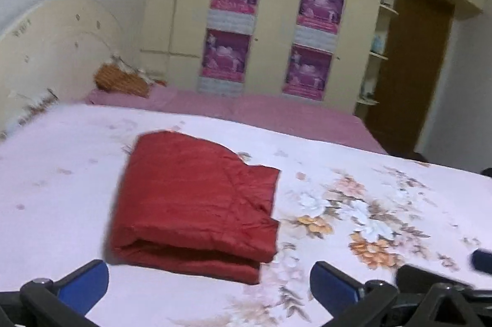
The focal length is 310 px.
| the pink floral bedspread @ [26, 212] distance from viewpoint | 43.8 centimeters |
| true distance the cream headboard @ [54, 49] to the pink floral bedspread @ [26, 212] | 114.4 centimeters |
| the cream headboard camera depth | 122.0 centimeters |
